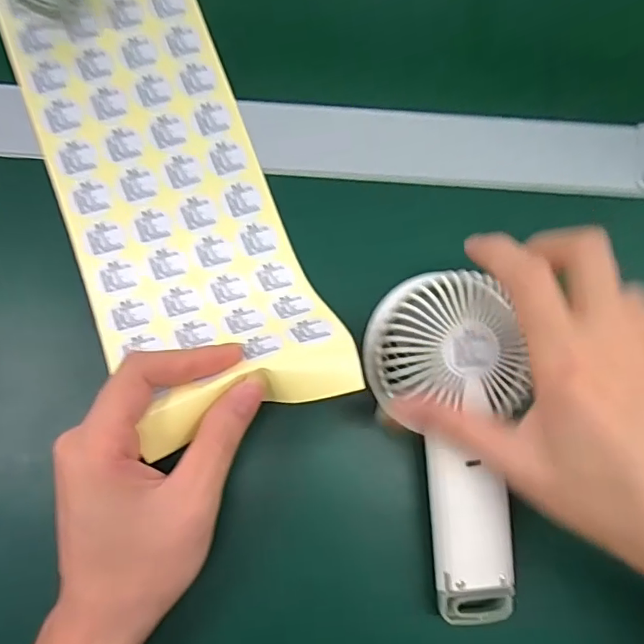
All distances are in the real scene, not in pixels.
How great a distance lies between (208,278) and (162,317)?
3.4 centimetres

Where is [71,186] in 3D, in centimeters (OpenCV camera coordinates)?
(-13.9, -7.2, 30.3)

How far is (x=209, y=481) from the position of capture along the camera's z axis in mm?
218

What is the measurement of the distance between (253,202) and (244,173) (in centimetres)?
1.8

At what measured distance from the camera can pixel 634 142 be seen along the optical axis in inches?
13.62

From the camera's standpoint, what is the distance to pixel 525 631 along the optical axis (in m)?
0.30

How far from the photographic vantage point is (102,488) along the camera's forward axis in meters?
0.20

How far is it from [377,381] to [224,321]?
8.8 cm

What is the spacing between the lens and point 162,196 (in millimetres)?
308

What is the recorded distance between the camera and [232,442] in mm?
229

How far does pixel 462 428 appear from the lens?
0.23m

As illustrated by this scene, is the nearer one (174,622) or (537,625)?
(174,622)

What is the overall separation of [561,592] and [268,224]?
0.28 metres

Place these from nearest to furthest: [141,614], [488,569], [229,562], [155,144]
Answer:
[141,614], [488,569], [229,562], [155,144]

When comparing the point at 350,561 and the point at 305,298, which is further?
the point at 350,561

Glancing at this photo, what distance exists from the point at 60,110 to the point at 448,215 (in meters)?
0.34

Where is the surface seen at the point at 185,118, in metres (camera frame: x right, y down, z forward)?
(-0.079, -0.113, 0.320)

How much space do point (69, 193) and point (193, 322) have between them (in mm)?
105

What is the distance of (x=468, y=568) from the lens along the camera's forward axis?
25.7 centimetres

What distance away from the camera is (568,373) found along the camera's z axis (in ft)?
0.69

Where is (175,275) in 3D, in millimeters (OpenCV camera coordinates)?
(-80, -23, 290)

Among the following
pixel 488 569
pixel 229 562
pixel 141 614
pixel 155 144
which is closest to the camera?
pixel 141 614

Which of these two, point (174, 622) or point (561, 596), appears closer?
point (174, 622)
